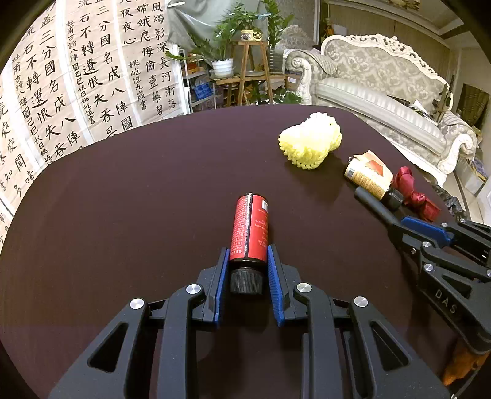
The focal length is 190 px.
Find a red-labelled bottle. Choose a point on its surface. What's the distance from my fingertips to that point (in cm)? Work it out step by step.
Where the fingertips would meet: at (247, 255), depth ≈ 13.1 cm
Red-labelled bottle: at (248, 261), depth ≈ 10.3 cm
Forward = object depth - fingertip depth = 10.3 - 13.1 = -2.8 cm
Right of the fingertips ≈ 0.0 cm
Down from the fingertips ≈ -0.4 cm
Straight-line distance = √(forward² + right² + down²) = √((-2.8)² + 0.0² + (-0.4)²) = 2.8 cm
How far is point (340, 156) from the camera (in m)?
0.210
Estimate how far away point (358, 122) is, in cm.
29.0
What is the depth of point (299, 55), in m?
1.200
